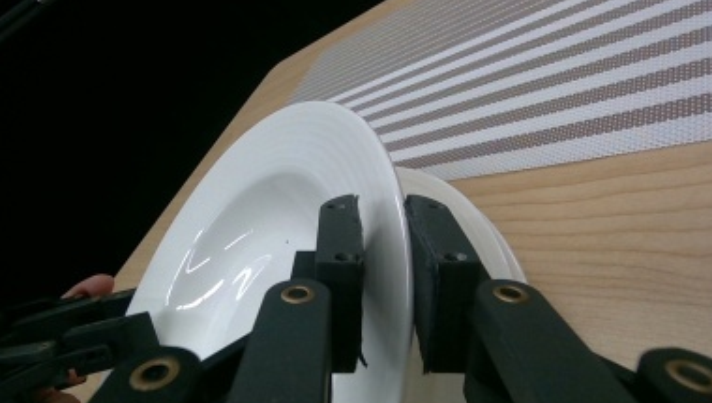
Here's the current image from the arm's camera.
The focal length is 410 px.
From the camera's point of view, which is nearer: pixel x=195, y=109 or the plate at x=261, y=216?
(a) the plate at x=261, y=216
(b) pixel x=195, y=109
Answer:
a
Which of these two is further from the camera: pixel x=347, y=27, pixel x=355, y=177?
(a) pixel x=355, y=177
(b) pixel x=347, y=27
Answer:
b
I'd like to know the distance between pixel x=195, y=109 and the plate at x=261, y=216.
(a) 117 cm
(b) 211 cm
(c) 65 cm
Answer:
a
